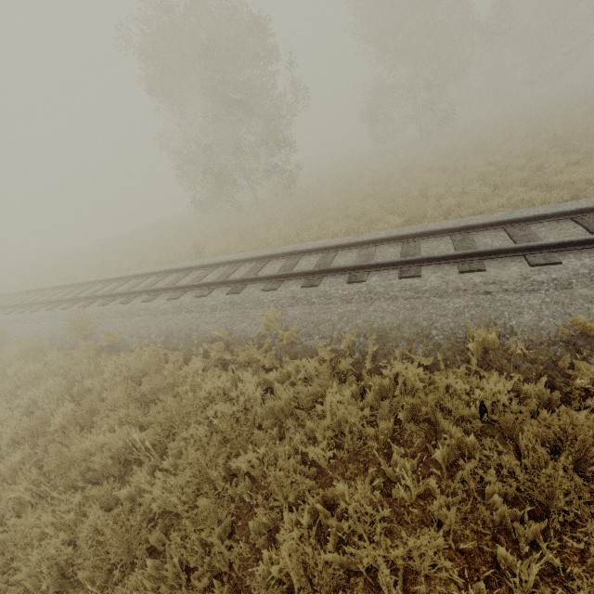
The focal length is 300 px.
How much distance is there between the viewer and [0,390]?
24.6 feet

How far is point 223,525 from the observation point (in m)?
3.27

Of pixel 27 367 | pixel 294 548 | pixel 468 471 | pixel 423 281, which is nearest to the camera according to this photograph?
pixel 294 548

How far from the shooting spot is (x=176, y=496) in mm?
3664

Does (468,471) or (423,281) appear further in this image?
(423,281)

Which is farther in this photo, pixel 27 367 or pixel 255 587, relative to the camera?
pixel 27 367

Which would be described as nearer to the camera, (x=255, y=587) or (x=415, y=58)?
(x=255, y=587)

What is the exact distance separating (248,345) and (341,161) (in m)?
33.7

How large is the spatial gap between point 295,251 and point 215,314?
2.99 metres

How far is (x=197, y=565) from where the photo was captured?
2.92m

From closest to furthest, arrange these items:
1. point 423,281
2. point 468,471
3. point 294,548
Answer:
point 294,548
point 468,471
point 423,281

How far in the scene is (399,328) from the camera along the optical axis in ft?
16.3

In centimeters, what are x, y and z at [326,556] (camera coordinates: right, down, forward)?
(26, 228, 261)

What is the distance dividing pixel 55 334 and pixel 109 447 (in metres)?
6.72

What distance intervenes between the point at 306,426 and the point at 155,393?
2.95 metres

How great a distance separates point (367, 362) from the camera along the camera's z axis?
186 inches

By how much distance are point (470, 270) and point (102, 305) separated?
10.7 meters

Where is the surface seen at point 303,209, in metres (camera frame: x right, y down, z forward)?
(0.37, -4.66, 15.77)

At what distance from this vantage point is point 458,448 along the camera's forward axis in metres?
3.44

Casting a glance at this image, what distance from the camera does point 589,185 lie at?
845 centimetres

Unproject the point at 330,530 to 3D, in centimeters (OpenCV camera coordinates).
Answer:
(34, 232, 295)

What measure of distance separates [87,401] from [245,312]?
137 inches
